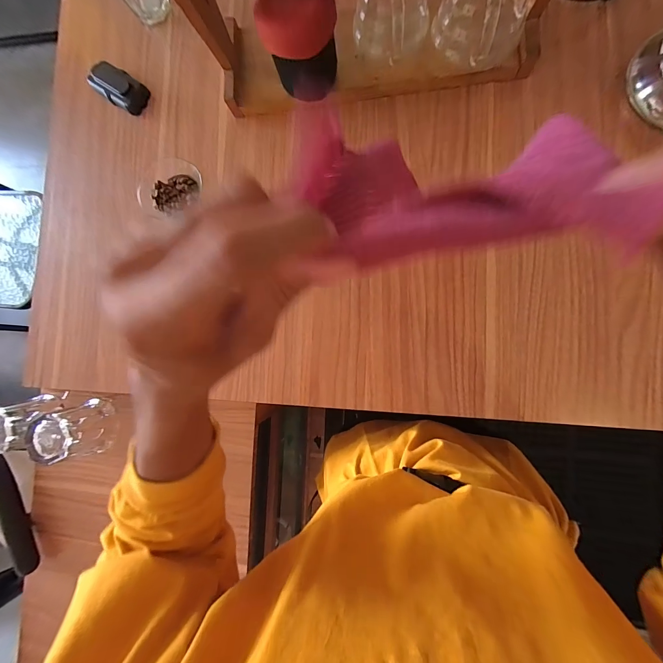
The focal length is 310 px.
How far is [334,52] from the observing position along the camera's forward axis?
433 mm

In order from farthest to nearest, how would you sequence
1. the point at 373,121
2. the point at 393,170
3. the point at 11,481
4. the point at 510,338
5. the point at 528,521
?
the point at 11,481, the point at 373,121, the point at 510,338, the point at 393,170, the point at 528,521

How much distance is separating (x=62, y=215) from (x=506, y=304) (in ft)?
2.339

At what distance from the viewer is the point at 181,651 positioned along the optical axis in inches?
7.77

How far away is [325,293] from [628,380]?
0.408 metres

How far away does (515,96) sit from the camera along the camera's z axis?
1.459 feet

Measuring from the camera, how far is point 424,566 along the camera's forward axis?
0.824 ft

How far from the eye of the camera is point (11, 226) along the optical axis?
44.70 inches

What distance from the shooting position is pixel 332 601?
0.720ft

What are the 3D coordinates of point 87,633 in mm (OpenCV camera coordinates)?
(-158, 195, 203)

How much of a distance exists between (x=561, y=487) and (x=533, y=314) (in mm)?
1314

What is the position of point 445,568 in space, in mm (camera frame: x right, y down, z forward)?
(90, 187, 248)

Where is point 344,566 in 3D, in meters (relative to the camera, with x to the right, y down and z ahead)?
(0.010, 0.186, 0.249)

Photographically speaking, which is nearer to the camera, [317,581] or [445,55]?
[317,581]

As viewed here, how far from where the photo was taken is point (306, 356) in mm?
465

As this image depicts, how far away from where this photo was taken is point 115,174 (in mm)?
522

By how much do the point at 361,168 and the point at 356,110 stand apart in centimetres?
20.3

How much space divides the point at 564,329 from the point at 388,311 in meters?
0.231

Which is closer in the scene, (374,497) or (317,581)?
(317,581)

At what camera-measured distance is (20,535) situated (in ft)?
1.776

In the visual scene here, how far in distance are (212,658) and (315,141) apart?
1.852ft

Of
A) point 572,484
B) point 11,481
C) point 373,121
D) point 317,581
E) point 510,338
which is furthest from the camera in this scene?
point 572,484

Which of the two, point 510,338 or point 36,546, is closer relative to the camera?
point 510,338
